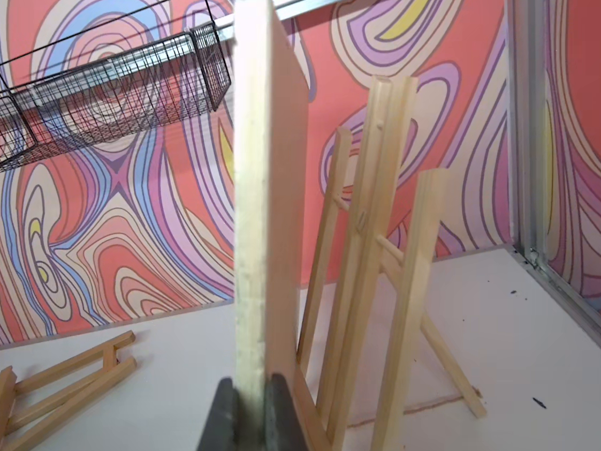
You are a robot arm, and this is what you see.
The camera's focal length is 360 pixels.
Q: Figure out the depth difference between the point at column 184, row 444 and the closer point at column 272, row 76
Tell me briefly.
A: Around 420 mm deeper.
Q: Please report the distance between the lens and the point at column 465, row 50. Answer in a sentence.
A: The point at column 465, row 50 sits about 561 mm away.
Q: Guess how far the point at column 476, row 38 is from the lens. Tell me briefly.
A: Around 555 mm.
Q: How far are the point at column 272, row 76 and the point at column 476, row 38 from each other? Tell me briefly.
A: Around 595 mm, point to point.
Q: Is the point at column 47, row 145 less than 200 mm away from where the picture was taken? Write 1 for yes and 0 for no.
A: 0
